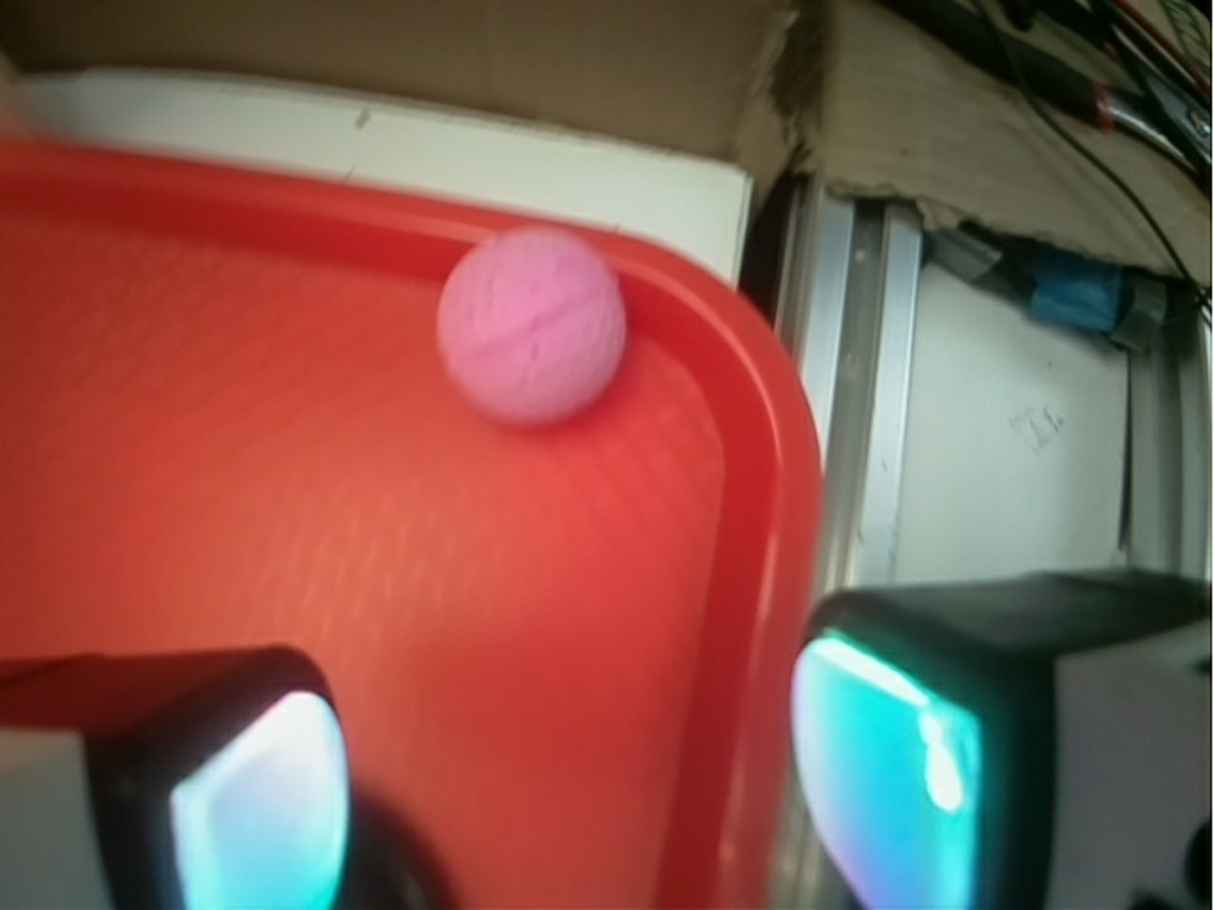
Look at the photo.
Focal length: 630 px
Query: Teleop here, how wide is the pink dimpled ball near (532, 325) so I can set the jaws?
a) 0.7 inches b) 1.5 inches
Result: b
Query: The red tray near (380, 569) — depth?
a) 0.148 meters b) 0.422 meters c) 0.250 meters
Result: a
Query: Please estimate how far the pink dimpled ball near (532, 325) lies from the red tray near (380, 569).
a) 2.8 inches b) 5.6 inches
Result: a
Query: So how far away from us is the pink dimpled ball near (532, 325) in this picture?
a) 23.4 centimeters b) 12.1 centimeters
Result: b
